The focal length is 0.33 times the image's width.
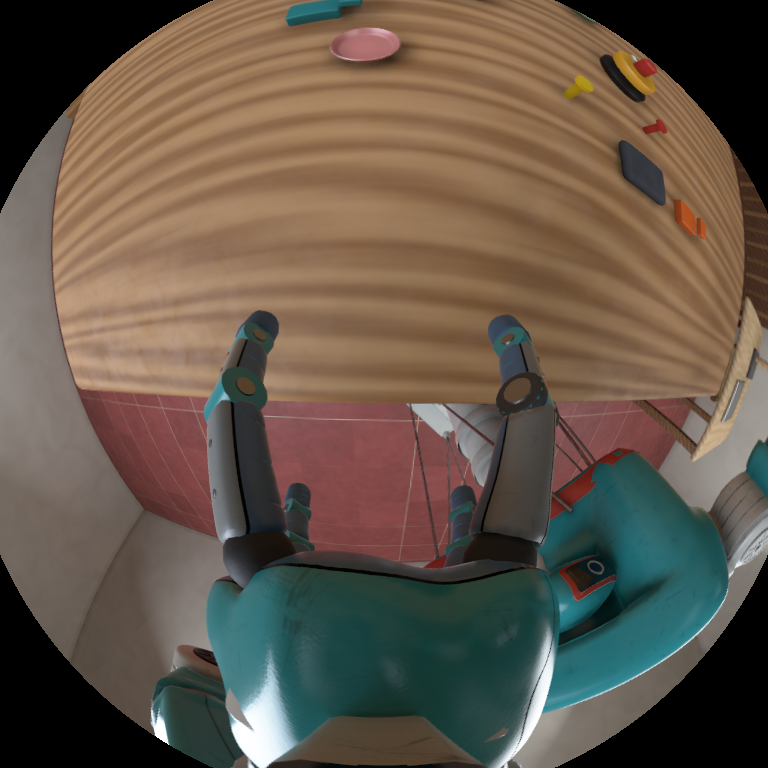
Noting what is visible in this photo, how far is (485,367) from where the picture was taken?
236 mm

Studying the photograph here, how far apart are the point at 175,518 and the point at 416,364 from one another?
10.631ft

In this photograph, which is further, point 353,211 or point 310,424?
point 310,424

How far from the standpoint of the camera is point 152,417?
1.23 m

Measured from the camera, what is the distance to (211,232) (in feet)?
0.56

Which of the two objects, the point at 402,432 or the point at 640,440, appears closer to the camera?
the point at 402,432

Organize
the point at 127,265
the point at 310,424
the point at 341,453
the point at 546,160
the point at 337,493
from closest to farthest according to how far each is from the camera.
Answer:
the point at 546,160, the point at 127,265, the point at 310,424, the point at 341,453, the point at 337,493

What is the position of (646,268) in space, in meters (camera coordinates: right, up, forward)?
(0.334, 0.147, 0.171)

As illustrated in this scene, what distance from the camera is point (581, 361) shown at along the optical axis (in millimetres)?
231

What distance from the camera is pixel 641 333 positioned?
21.1cm

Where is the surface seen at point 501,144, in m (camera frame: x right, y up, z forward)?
(0.106, 0.216, 0.137)

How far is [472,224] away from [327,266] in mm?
130

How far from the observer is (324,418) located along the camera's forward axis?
1.20 metres

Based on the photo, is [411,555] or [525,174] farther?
[411,555]

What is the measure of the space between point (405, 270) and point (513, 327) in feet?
0.45

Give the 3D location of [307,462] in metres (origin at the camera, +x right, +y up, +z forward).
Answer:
(-0.430, -0.441, 1.334)

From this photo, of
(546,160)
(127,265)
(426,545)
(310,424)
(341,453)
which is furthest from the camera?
(426,545)

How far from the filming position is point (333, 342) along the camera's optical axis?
0.740 ft

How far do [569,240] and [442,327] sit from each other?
16.5 centimetres

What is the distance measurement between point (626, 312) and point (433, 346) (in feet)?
0.85

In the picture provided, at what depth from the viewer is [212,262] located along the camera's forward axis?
0.19 m

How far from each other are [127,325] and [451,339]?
40.4cm

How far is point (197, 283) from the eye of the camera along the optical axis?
0.19m
